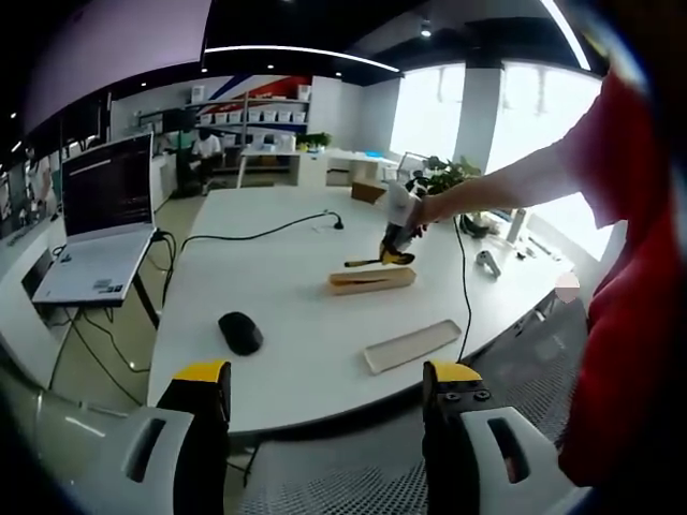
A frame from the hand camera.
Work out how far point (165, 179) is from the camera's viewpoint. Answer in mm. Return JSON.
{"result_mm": 3024}

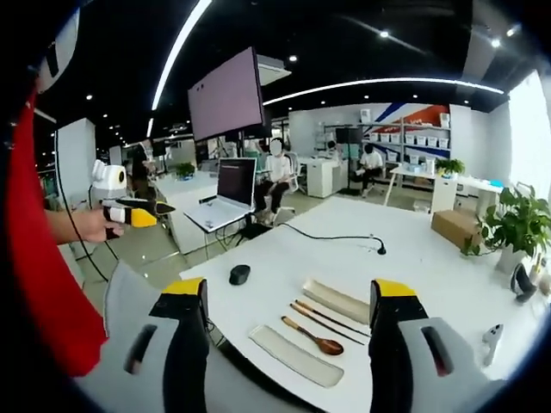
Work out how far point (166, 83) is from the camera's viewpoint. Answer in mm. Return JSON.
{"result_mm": 2527}

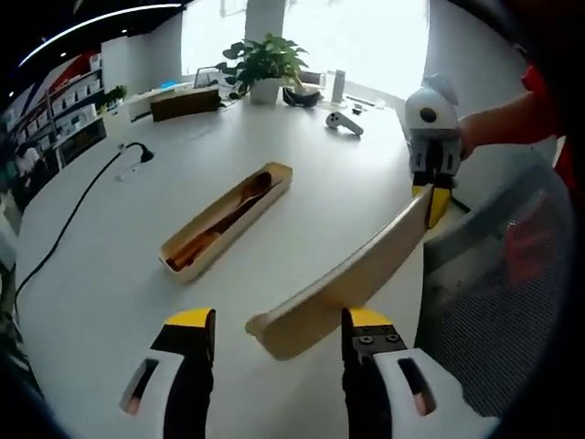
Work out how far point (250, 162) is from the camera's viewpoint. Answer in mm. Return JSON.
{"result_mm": 372}

